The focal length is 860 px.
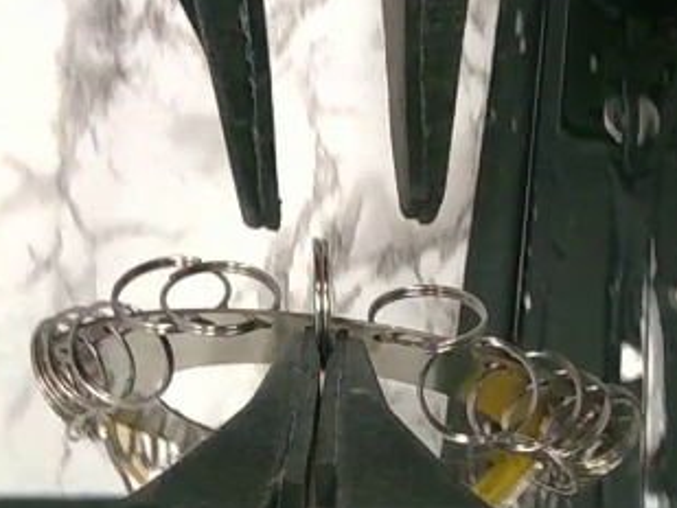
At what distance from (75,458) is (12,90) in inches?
7.38

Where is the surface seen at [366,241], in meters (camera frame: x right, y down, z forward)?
(0.014, -0.006, 0.412)

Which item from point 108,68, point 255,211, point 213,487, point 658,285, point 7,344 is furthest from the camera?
point 108,68

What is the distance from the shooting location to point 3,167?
0.414 meters

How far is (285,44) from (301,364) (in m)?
0.348

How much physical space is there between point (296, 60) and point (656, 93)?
190 mm

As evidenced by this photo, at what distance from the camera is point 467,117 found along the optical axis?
0.444 m

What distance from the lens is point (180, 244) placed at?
1.328 ft

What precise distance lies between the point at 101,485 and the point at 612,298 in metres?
0.247

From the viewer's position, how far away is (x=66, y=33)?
1.461 ft

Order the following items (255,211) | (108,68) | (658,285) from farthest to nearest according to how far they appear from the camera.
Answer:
(108,68)
(658,285)
(255,211)

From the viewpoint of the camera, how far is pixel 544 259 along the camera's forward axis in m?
0.416

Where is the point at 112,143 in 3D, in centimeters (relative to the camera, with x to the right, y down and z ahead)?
(-11.0, -5.4, 42.3)

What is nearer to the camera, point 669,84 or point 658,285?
point 658,285

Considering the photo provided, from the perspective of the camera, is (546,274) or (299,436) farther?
(546,274)

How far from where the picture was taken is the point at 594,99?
0.446 m

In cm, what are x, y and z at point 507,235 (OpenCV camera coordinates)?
(8.3, -0.9, 42.1)

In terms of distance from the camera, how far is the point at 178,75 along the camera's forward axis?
0.441 meters

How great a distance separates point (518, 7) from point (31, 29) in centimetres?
26.1

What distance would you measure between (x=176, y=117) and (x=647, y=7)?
25.2cm

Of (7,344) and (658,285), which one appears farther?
(658,285)

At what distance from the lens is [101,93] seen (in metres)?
0.434

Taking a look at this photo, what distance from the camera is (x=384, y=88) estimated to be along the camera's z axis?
1.462 feet
